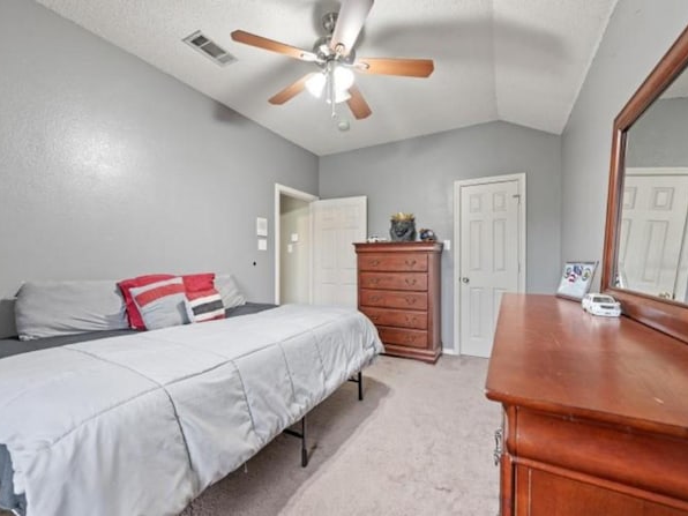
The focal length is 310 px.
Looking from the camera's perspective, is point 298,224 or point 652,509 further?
point 298,224

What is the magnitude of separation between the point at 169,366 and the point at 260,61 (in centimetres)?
239

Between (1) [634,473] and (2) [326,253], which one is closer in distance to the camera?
(1) [634,473]

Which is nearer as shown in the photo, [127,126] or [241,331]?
[241,331]

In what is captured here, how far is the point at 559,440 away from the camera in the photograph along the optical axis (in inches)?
20.5

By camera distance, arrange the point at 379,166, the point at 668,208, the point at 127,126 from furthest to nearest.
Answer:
the point at 379,166 → the point at 127,126 → the point at 668,208

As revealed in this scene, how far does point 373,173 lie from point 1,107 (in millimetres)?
3454

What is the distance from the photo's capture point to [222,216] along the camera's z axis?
10.2ft

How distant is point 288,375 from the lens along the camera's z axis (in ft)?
4.98

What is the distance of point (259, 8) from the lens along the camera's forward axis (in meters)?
1.95

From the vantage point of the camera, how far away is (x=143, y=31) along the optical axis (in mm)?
2137

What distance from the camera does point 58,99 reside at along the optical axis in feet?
6.44

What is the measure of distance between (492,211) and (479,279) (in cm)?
80

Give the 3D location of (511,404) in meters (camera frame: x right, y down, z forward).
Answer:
(0.29, 0.25, 0.53)

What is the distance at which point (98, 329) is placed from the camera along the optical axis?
6.27ft

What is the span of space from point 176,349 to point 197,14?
209 cm

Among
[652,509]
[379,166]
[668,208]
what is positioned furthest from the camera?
[379,166]

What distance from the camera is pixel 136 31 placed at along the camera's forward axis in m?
2.14

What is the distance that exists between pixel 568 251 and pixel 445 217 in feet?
4.50

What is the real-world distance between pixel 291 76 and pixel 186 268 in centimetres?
192

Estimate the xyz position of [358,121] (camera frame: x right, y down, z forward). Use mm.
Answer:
(164, -1560, 3559)

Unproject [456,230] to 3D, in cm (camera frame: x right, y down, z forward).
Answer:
(135, -33, 373)

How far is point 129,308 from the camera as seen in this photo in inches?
80.0
